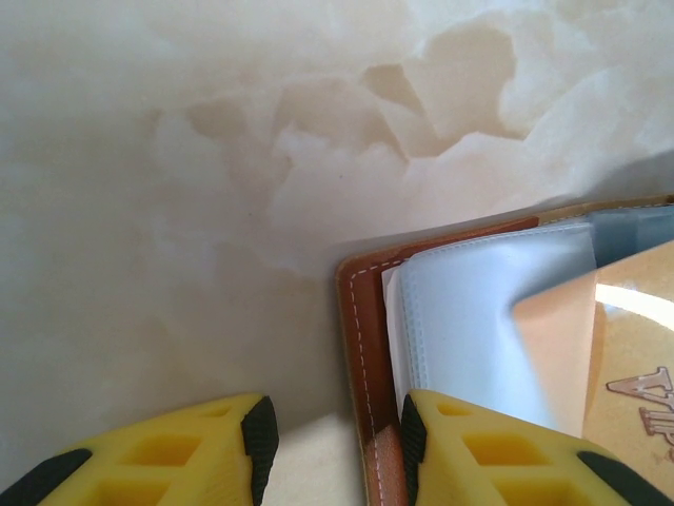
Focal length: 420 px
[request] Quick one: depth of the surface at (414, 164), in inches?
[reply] It's 3.7 in away.
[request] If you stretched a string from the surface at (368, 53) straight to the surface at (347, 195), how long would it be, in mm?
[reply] roughly 29 mm
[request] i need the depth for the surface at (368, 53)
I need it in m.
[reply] Looks like 0.083 m.
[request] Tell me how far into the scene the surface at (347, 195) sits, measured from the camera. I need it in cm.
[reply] Looks like 8.8 cm.
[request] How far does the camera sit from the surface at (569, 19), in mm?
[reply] Looks like 101 mm.
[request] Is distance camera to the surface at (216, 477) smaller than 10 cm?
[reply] Yes
